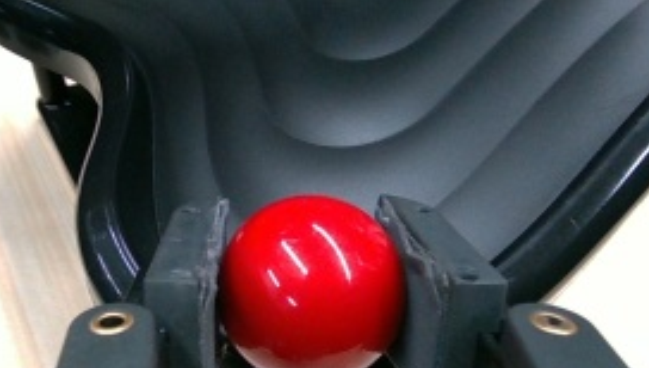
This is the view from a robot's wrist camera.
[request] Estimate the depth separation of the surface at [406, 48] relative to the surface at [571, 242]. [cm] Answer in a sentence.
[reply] It's 5.3 centimetres deeper.
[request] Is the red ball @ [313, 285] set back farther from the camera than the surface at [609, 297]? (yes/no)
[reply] no
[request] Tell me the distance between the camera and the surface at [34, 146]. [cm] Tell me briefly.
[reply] Approximately 28.9 centimetres.
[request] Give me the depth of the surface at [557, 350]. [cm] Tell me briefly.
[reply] 6.5 centimetres from the camera.
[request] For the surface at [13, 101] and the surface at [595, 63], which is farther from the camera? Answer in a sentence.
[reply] That's the surface at [13, 101].
